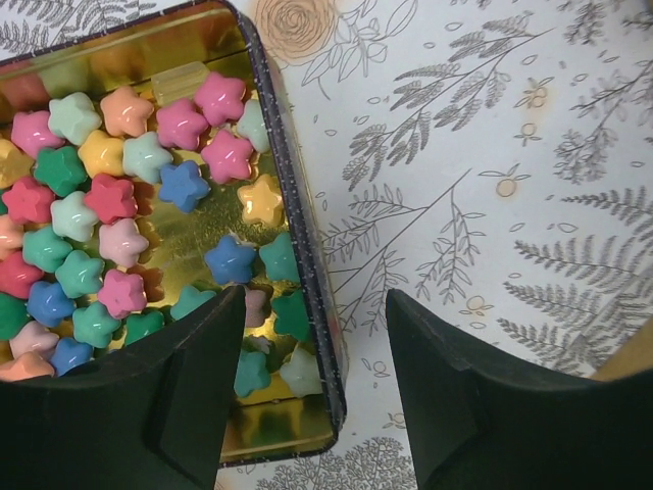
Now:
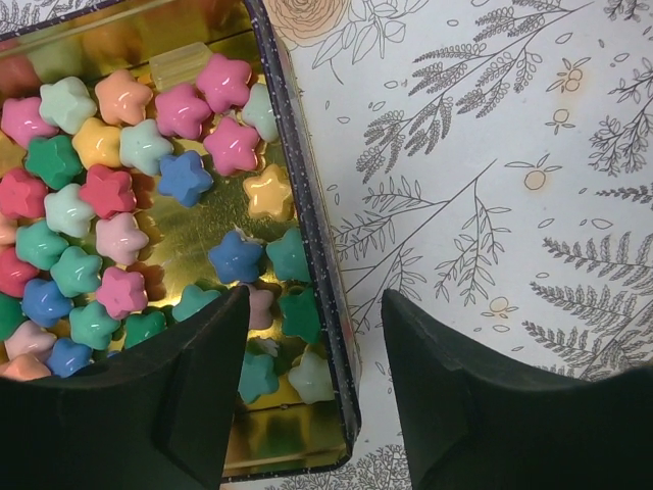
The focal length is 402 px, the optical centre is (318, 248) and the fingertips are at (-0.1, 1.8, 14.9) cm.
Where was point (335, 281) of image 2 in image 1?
[322, 280]
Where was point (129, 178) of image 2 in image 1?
[131, 186]
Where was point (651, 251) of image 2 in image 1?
[612, 253]
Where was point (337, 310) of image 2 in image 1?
[324, 306]
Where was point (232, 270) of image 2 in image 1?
[227, 271]
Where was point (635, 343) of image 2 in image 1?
[600, 338]
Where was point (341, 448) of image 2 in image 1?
[328, 436]
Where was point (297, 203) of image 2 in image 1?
[287, 208]
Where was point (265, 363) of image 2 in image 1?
[258, 360]
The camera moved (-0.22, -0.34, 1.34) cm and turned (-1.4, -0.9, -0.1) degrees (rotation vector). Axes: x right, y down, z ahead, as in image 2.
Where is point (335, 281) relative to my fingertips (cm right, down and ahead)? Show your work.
In image 1: (322, 280)
Lens distortion: small
With the camera's turn undone = (322, 280) rotated by (1.4, 0.9, 0.1) degrees = (328, 270)
Parallax in y = 270 - 281 = -11 px
Pixels from centre = 270 - 248 = 22 px
Depth = (focal length · move down - pixels from centre · move ahead) / parallax = (402 · (-0.34) - 22 · 1.34) / (-11) = (-136.68 - 29.48) / (-11) = -166.16 / (-11) = 15.1 cm
Right of the camera = (x - centre x) · depth / focal length = (335 - 318) · 15.1 / 402 = 0.6 cm
Down from the camera = (y - centre y) · depth / focal length = (281 - 248) · 15.1 / 402 = 1.2 cm
Offset = (right, down, depth) - fingertips = (0.6, 1.2, 15.1) - (-0.1, 1.8, 14.9) = (0.7, -0.6, 0.2) cm
Between the fingers? maybe
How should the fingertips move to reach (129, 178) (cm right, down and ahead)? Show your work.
In image 1: (131, 186)
Lens distortion: small
With the camera's turn undone = (131, 186) rotated by (1.4, 0.9, 0.1) degrees = (138, 176)
Parallax in x = 138 - 129 = 9 px, too small to triangulate
Estimated depth ≈ 17.5 cm
Right of the camera = (x - centre x) · depth / focal length = (129 - 318) · 17.5 / 402 = -8.2 cm
Down from the camera = (y - centre y) · depth / focal length = (178 - 248) · 17.5 / 402 = -3.0 cm
Offset = (right, down, depth) - fingertips = (-8.2, -3.0, 17.5) - (-0.1, 1.8, 14.9) = (-8.1, -4.8, 2.6) cm
Between the fingers? no
